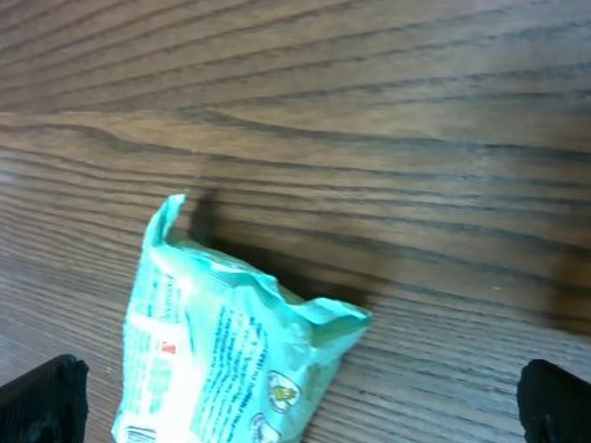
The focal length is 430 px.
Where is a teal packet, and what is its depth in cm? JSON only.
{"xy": [234, 347], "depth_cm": 12.5}
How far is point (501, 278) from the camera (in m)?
0.113
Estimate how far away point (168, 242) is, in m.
0.132
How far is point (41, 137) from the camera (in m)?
0.194
